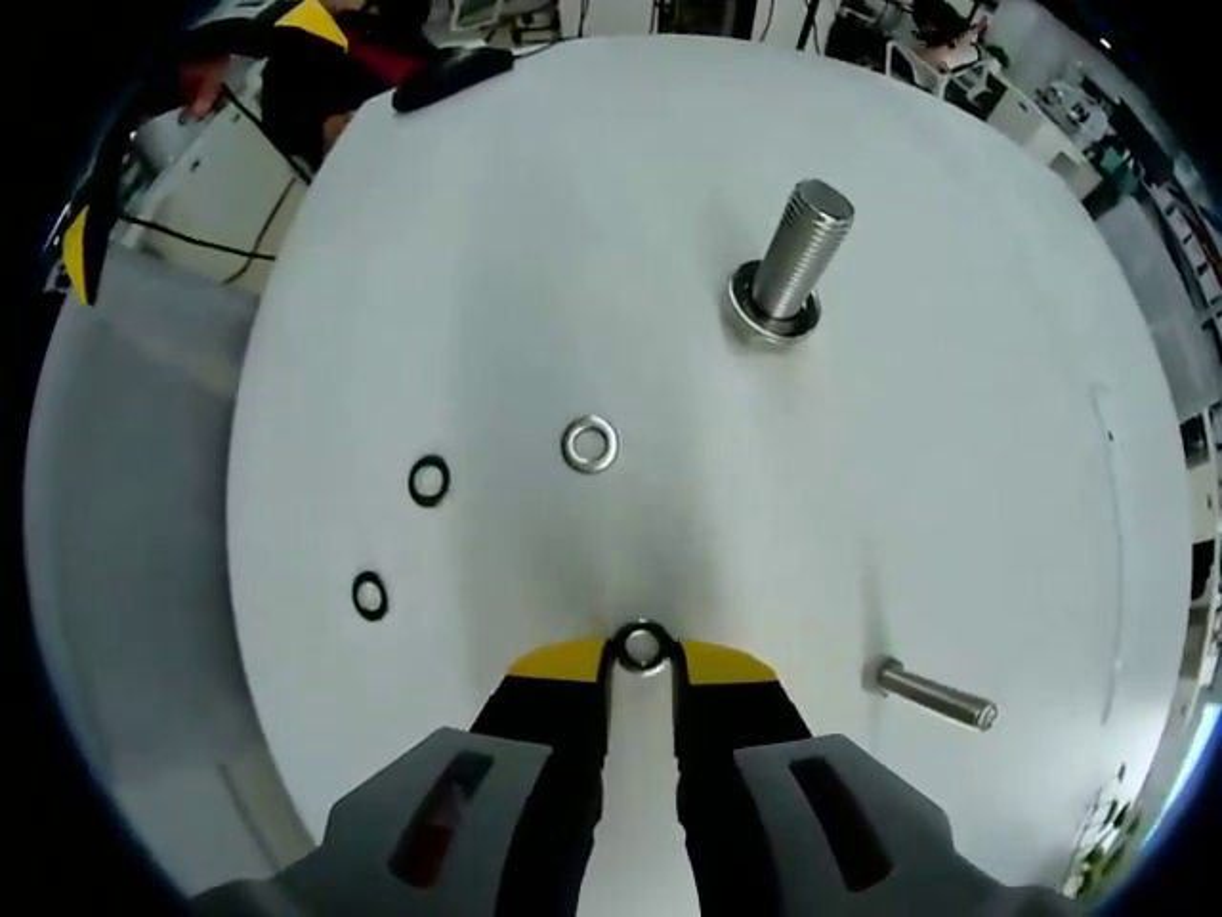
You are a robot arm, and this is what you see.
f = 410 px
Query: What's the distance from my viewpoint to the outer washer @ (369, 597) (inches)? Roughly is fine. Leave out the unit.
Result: 5
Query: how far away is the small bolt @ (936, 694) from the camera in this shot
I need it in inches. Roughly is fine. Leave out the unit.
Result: 3
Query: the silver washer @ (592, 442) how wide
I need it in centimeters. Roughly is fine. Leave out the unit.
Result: 2
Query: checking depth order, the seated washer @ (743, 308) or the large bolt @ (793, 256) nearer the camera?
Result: large bolt
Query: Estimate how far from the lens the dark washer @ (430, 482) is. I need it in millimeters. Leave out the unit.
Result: 135
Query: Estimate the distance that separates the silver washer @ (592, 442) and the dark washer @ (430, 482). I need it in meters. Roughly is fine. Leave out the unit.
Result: 0.06
